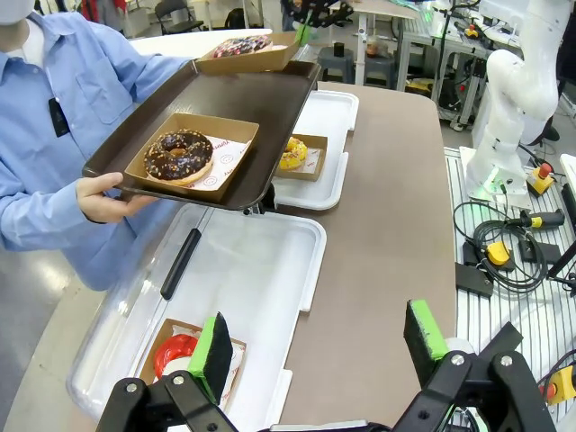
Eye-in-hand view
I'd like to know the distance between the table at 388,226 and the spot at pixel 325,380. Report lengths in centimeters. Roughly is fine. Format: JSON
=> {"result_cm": 32}
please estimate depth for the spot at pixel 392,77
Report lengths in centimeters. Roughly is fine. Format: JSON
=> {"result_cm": 209}
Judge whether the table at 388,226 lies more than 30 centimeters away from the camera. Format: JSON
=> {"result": true}
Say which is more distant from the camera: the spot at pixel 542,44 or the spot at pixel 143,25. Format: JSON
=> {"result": "spot at pixel 143,25"}
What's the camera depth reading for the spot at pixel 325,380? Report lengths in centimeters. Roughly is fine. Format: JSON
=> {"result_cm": 45}
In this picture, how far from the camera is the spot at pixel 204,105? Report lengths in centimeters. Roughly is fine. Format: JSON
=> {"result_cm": 55}
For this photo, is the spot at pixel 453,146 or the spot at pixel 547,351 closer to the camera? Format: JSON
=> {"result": "spot at pixel 547,351"}
